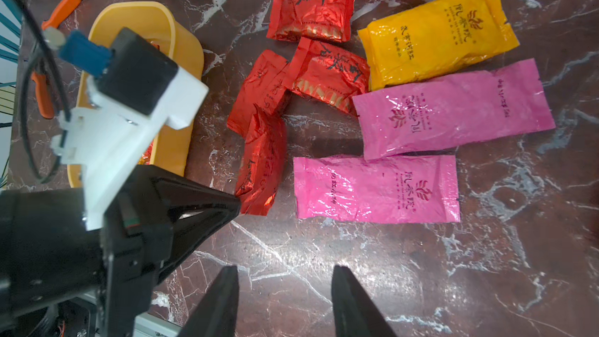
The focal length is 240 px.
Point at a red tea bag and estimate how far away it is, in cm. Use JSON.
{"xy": [330, 72], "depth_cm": 23.6}
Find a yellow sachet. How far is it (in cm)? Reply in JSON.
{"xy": [430, 40], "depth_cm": 19.6}
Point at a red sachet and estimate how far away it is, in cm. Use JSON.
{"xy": [312, 10], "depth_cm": 24.0}
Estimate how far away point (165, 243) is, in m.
0.126
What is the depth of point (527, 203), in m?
0.193
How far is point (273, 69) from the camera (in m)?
0.271
